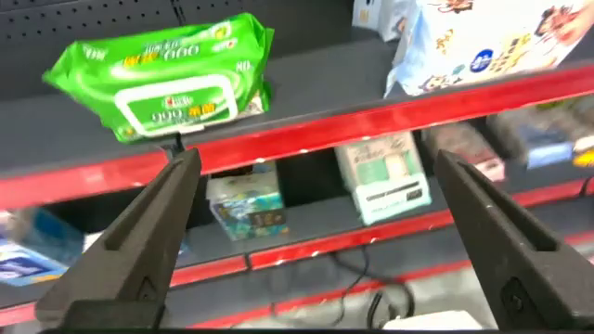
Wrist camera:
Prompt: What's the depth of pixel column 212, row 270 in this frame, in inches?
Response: Roughly 27 inches.

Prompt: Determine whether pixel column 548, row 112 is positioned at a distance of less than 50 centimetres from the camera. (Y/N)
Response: N.

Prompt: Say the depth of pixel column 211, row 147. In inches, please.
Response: Roughly 15 inches.

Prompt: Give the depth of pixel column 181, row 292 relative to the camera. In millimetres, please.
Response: Roughly 963 millimetres.

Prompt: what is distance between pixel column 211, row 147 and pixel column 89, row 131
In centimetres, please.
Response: Roughly 16 centimetres.

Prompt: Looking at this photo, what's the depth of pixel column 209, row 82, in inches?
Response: Roughly 12 inches.

